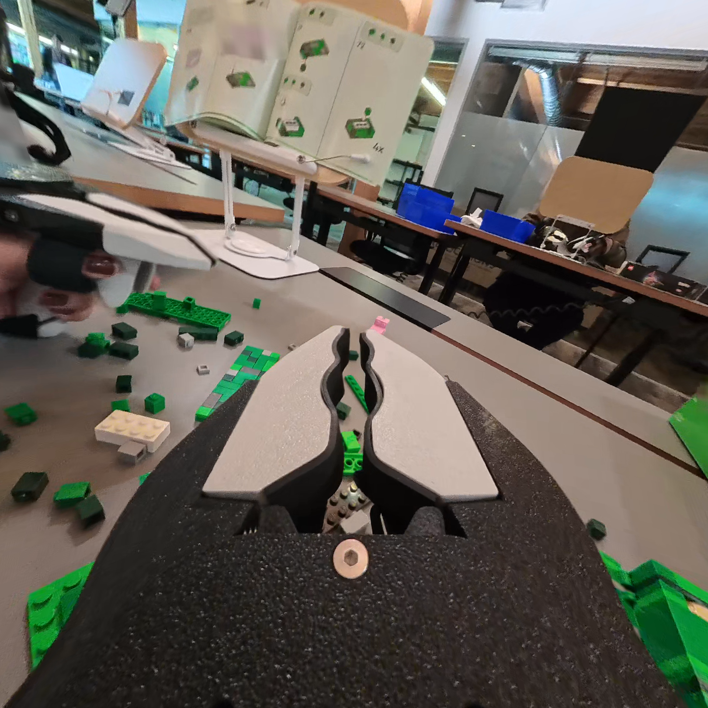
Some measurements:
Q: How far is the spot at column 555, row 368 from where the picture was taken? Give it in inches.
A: 18.8 in
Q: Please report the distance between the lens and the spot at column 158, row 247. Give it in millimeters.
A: 178 mm
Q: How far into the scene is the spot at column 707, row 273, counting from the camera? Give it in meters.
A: 2.572 m
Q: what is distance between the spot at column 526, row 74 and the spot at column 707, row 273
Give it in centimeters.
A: 257.2 cm
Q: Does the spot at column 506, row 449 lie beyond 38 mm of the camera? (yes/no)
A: yes
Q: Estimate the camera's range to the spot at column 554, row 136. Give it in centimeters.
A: 294.6 cm
